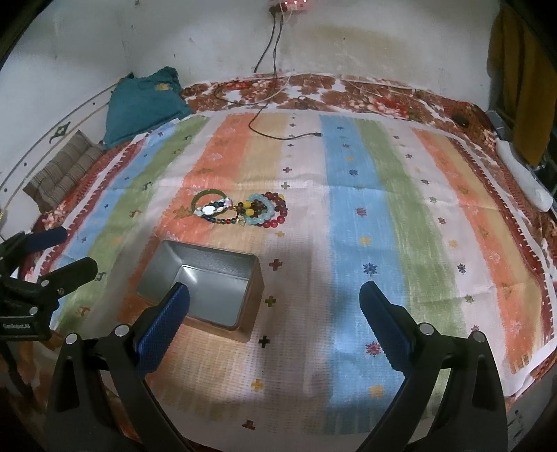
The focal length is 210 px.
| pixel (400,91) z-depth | 71.7 cm. |
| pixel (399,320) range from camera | 7.3 cm. |
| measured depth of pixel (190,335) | 24.0 cm. |
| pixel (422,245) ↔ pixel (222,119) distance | 69.0 cm. |
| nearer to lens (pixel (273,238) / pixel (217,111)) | Pixel (273,238). |
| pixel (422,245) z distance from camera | 31.0 cm. |
